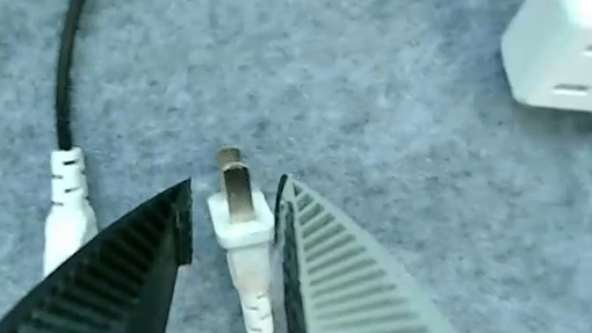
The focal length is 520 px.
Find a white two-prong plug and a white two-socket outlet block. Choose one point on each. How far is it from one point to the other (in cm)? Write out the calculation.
White two-prong plug: pixel (72, 221), depth ≈ 13.6 cm
White two-socket outlet block: pixel (549, 36), depth ≈ 10.3 cm
Offset in the image plane ≈ 11.1 cm
Depth offset = 13.6 − 10.3 = 3.3 cm
Total distance = √(offset in the image plane² + depth offset²) = √(11.1² + 3.3²) = 11.6 cm
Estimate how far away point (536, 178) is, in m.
0.131
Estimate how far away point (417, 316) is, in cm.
8.3
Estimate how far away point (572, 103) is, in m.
0.111
